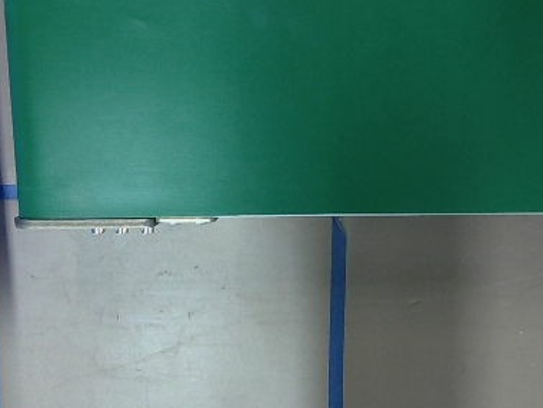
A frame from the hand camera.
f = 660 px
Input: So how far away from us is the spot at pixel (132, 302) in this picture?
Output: The depth of the spot at pixel (132, 302) is 45.6cm.
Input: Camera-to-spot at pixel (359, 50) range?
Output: In this image, the depth of the spot at pixel (359, 50) is roughly 36.5cm.
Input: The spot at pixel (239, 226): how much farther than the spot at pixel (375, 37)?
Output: The depth of the spot at pixel (239, 226) minus the depth of the spot at pixel (375, 37) comes out to 8.3cm.
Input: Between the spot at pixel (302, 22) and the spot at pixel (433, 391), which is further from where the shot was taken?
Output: Depth comparison of the spot at pixel (433, 391) and the spot at pixel (302, 22): the farther is the spot at pixel (433, 391).
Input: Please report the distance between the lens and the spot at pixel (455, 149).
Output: From the lens, the spot at pixel (455, 149) is about 36.8cm away.
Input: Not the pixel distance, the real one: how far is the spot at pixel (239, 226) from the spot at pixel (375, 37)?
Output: The spot at pixel (239, 226) and the spot at pixel (375, 37) are 15.6cm apart.
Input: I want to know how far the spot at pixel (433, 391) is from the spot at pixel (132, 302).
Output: The estimated distance from the spot at pixel (132, 302) to the spot at pixel (433, 391) is 21.8cm.
